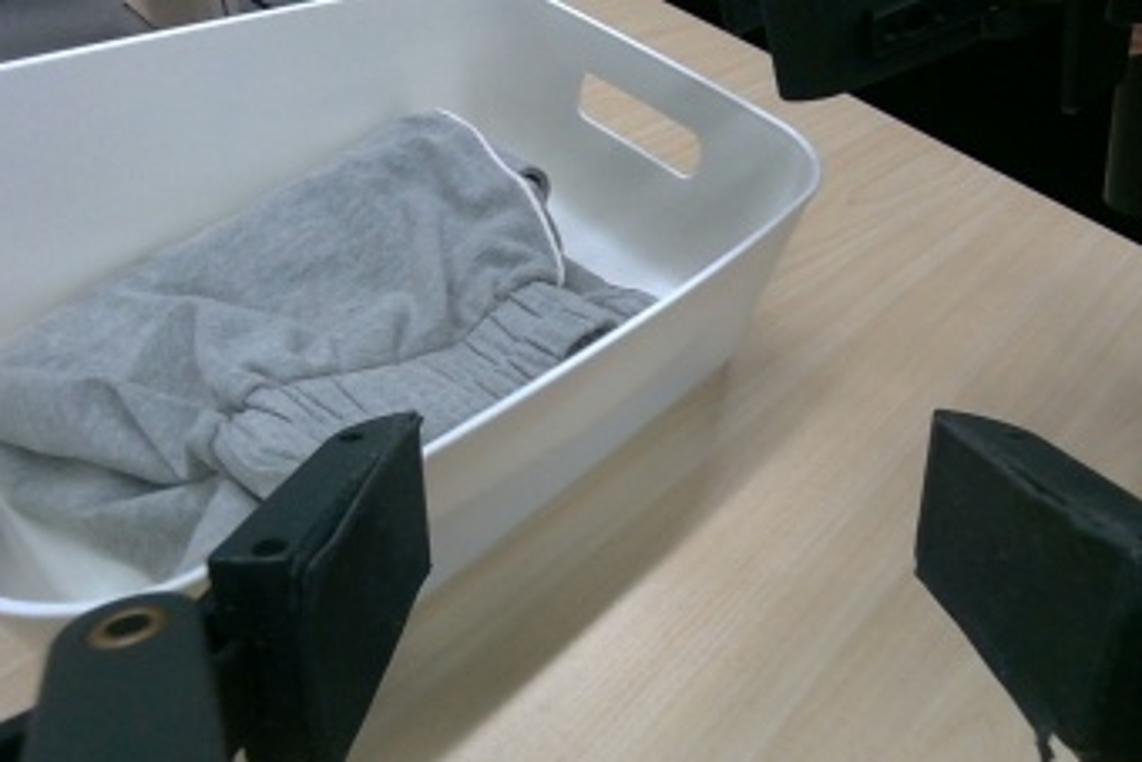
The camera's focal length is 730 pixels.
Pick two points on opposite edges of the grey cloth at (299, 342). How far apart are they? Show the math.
Actual size ≈ 20.2 cm
Edges: (10, 502), (542, 209)
Apparent size = √((542 − 10)² + (502 − 209)²) = 607 px
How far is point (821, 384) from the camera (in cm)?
32.2
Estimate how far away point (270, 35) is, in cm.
27.8
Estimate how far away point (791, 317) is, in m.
0.348
